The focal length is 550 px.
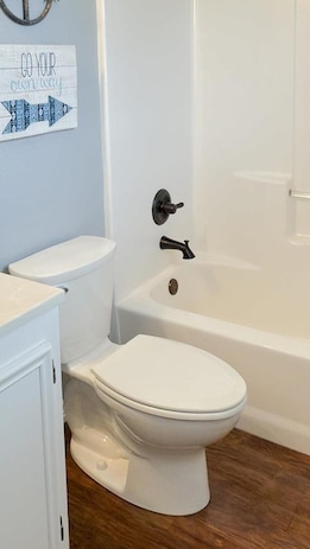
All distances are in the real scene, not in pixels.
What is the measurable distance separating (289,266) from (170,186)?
0.66 meters

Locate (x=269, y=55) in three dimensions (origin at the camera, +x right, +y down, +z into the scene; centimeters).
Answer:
(53, -102, 242)

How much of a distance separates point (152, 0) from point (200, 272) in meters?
1.31

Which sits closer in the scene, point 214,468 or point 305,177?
point 214,468

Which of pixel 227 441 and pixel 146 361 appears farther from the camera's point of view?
pixel 227 441

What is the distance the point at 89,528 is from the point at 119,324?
739 millimetres

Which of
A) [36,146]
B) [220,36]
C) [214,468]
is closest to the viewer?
[36,146]

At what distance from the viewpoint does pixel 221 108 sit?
2623 millimetres

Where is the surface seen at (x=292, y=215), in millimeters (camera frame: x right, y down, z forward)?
(634, -302, 2619)

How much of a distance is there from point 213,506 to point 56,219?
1.05 meters

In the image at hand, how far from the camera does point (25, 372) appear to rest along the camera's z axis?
1.29 m

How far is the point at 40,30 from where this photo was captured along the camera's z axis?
1687mm

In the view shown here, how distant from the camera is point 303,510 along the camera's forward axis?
196 centimetres

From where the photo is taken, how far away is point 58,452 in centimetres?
147

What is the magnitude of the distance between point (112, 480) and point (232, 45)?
1889mm

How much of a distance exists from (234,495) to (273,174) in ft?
4.41

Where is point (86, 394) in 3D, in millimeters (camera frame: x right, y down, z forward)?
(-241, 380, 1988)

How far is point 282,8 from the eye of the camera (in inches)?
91.4

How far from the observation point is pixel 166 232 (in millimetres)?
2635

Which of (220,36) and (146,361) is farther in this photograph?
(220,36)

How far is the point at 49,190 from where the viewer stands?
1.90 m

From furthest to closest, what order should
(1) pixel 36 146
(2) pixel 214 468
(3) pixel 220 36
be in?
(3) pixel 220 36, (2) pixel 214 468, (1) pixel 36 146

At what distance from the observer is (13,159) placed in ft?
5.60
